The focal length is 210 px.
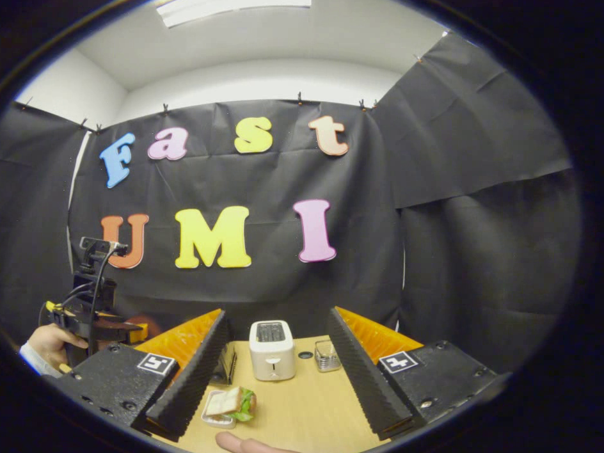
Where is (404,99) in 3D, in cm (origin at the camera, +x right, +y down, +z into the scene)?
(53.5, -69.0, 71.7)

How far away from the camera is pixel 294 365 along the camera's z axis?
467 mm

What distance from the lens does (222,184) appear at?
880 mm

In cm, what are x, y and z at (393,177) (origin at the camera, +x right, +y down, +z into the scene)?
(46.8, -27.5, 93.7)

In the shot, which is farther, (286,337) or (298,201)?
(298,201)

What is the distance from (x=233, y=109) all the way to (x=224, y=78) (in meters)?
0.444

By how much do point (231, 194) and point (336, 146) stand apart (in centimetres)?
59.1

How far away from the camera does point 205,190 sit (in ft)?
2.833

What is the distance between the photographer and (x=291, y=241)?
887 mm

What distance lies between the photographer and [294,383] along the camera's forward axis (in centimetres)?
43.2

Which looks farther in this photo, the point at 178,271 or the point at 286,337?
the point at 178,271

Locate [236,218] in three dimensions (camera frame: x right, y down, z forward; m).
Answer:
(-0.287, -0.041, 0.875)

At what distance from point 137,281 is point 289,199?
0.857 m

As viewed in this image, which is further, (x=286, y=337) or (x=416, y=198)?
(x=416, y=198)

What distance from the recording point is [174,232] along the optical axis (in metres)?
0.820

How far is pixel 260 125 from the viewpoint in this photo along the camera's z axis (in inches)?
36.93

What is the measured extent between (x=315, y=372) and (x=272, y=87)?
160.9 cm

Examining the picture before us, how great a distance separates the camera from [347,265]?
91.5cm

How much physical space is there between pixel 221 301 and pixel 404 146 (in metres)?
1.169

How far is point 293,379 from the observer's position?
45.7cm

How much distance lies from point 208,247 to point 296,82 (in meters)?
1.263
